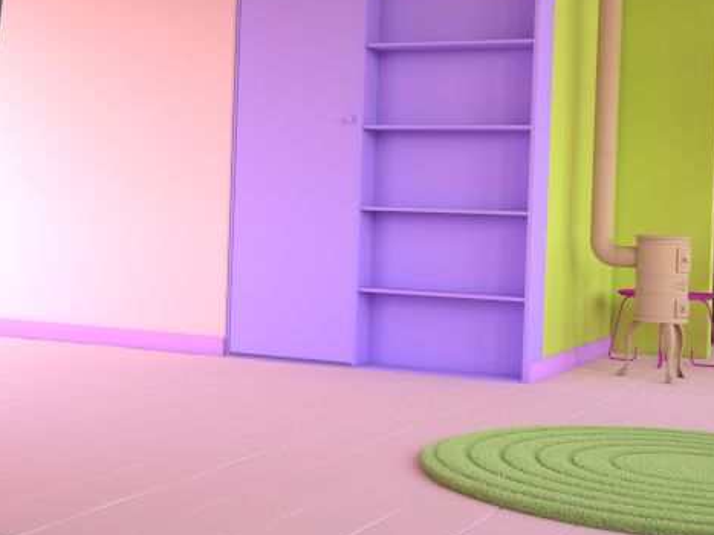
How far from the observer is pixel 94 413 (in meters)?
5.81

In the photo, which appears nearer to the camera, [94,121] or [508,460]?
[508,460]

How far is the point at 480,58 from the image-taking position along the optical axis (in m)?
7.84

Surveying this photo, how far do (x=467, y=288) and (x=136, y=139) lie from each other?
2.26 metres

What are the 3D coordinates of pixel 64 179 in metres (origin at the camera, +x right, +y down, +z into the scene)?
(-1.89, -0.57, 8.63)

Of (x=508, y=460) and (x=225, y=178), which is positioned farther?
(x=225, y=178)

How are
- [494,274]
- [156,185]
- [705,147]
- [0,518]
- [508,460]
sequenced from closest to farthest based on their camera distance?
1. [0,518]
2. [508,460]
3. [494,274]
4. [156,185]
5. [705,147]

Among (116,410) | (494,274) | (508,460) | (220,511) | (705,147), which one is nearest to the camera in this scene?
(220,511)

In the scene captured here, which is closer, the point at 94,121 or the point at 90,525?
the point at 90,525

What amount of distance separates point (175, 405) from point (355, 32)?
274 centimetres

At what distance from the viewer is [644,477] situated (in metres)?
4.72

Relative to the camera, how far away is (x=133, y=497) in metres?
4.21

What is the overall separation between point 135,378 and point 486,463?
8.86ft

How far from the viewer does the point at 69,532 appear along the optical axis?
12.2ft

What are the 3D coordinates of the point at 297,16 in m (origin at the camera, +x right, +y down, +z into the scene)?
(-0.35, -1.48, 7.97)

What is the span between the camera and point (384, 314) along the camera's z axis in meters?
8.10

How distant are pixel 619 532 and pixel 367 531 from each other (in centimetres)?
75

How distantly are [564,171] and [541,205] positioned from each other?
546 millimetres

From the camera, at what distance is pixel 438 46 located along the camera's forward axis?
7773mm

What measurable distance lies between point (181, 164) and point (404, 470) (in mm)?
3872

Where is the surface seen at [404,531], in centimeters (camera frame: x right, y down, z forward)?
(13, 76, 399)

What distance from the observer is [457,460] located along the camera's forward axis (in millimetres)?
4816

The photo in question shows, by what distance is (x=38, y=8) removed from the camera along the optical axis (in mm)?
8672
